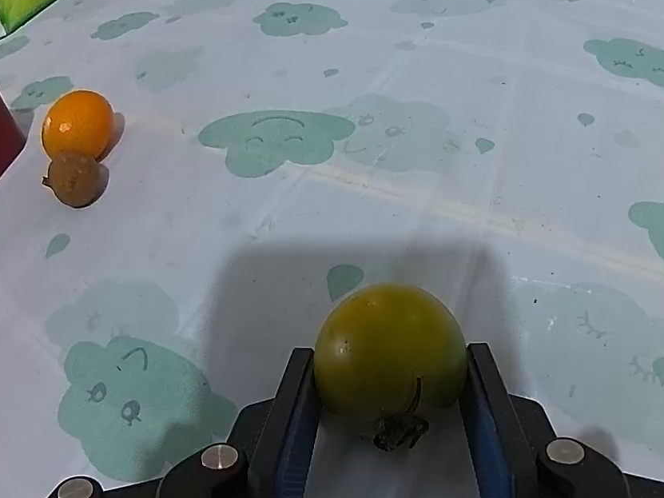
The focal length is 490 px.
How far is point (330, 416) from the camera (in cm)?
12.1
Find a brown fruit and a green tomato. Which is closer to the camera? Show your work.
Brown fruit: at (74, 180), depth ≈ 17.2 cm
Green tomato: at (390, 362), depth ≈ 9.9 cm
Depths: 9.9 < 17.2
Closer: green tomato
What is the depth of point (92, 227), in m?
0.17
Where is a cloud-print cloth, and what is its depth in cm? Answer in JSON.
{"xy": [552, 110], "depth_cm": 19.7}
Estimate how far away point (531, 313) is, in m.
0.14
